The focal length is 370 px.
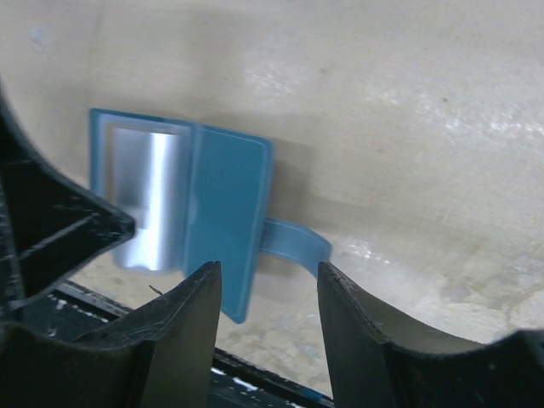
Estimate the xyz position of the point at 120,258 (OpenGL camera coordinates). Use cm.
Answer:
(-10.2, -3.7, -24.7)

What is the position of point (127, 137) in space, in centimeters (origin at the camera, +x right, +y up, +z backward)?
(-9.1, 4.2, -23.3)

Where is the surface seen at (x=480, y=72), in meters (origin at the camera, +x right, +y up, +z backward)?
(0.108, 0.068, -0.189)

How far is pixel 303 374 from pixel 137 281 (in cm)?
14.1

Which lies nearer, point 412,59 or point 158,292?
point 412,59

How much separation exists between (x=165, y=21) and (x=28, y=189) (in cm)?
13.6

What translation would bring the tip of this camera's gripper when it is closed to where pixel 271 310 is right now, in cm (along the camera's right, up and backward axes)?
(0.1, -4.5, -10.6)

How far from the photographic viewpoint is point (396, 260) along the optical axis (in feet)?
0.726

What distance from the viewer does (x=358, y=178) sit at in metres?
0.218

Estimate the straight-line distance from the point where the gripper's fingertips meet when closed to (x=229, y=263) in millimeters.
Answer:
65

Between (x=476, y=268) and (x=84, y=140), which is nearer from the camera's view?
(x=476, y=268)

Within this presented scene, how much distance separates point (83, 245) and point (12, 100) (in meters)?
0.168

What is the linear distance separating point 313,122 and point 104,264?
196 millimetres

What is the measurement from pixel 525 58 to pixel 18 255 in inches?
10.15

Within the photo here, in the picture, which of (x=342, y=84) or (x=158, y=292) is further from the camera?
(x=158, y=292)

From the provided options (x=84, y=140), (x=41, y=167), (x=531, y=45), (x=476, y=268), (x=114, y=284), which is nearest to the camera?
(x=41, y=167)

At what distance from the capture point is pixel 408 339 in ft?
0.235

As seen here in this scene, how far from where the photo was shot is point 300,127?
0.222m

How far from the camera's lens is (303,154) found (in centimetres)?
22.5

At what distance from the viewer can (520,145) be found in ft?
0.625

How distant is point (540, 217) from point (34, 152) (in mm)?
247

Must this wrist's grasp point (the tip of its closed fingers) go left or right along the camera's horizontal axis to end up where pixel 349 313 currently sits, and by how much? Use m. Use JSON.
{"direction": "right", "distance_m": 0.020}

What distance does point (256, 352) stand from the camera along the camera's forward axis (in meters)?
0.264

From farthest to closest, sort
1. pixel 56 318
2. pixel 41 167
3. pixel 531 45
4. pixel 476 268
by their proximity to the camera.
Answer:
pixel 56 318 > pixel 476 268 > pixel 531 45 > pixel 41 167

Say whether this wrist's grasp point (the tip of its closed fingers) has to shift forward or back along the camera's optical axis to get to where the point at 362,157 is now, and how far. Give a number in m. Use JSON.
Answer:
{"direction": "forward", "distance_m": 0.067}

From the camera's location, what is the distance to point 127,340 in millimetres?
68

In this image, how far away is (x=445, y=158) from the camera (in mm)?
202
